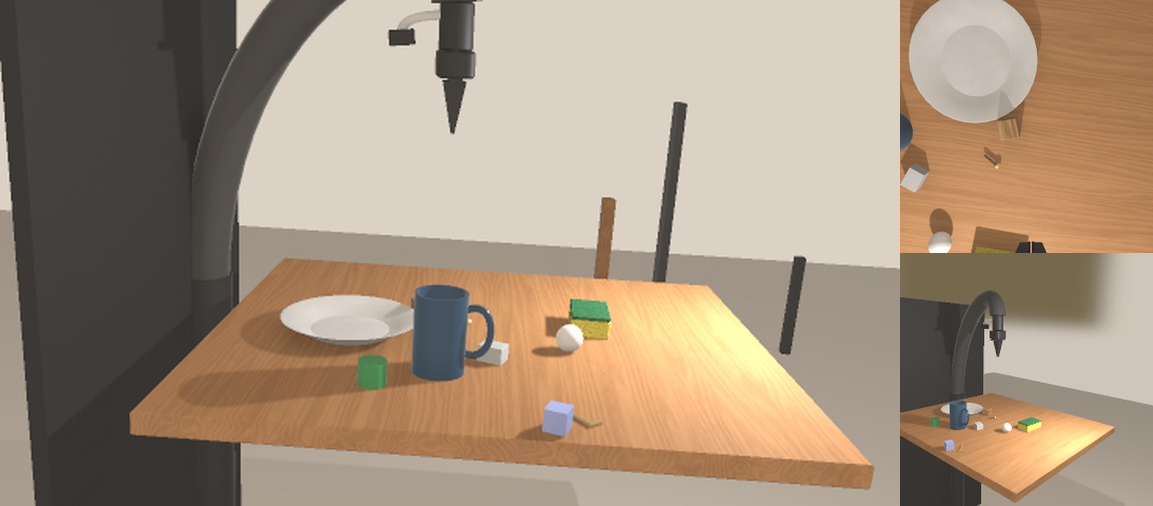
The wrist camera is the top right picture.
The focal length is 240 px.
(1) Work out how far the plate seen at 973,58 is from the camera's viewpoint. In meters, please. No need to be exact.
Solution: 0.40 meters.
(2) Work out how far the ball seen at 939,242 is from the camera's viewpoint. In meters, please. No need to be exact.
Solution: 0.41 meters.
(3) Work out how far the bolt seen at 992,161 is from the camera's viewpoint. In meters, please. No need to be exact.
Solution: 0.42 meters.
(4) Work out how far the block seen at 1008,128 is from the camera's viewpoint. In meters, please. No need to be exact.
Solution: 0.39 meters.
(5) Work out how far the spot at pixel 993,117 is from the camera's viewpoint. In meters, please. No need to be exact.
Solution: 0.40 meters.
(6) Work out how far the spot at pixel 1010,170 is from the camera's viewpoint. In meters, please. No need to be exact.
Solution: 0.43 meters.
